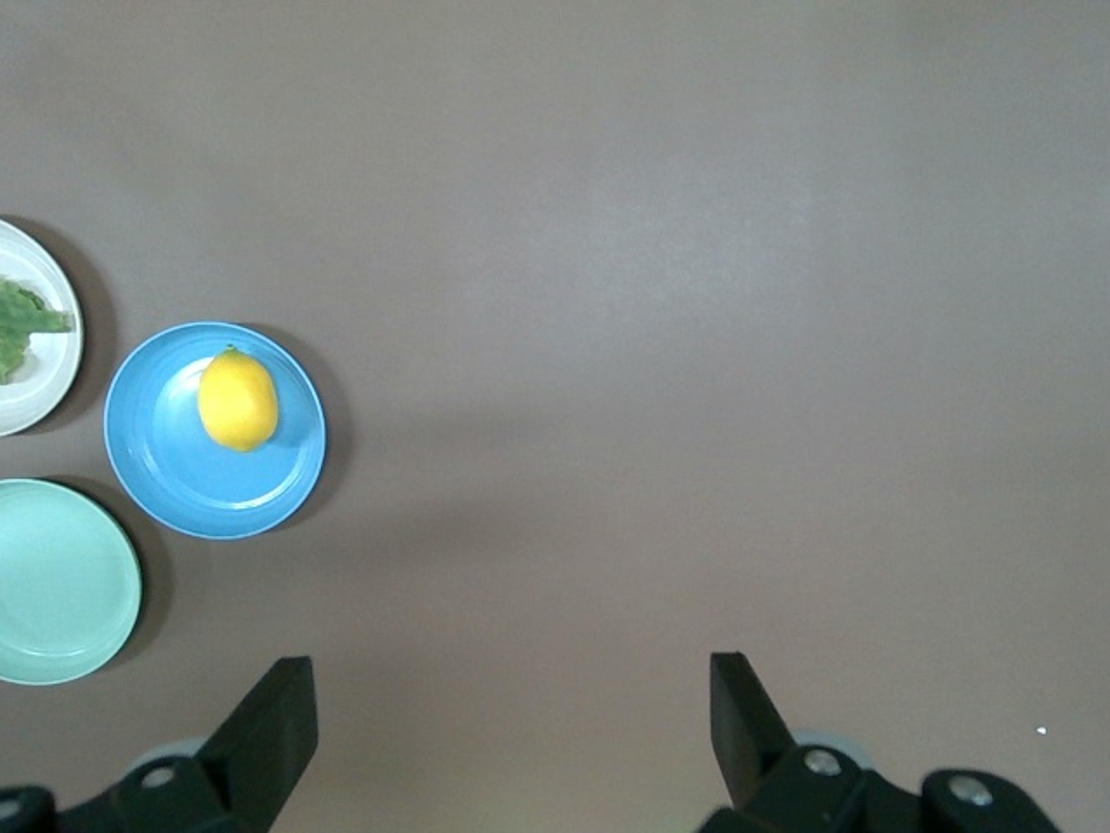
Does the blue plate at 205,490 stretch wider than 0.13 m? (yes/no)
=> Yes.
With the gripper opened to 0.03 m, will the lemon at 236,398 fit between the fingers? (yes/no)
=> No.
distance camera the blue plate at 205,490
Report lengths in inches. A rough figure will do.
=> About 24 in from the camera.
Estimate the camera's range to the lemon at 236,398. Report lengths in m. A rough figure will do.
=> Estimated at 0.56 m.
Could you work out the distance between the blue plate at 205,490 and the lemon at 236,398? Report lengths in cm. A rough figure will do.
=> 11 cm or so.
